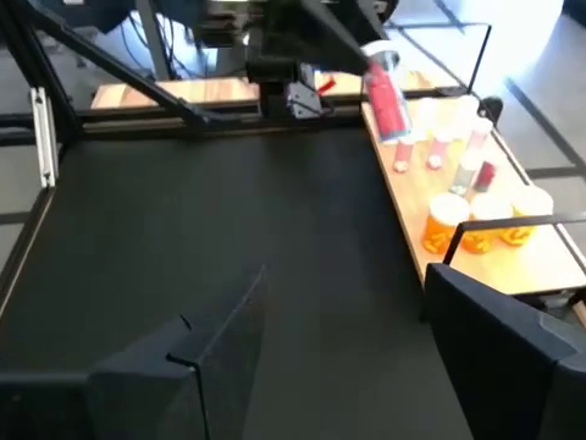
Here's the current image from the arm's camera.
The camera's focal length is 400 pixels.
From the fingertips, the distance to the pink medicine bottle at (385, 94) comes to eighteen centimetres.
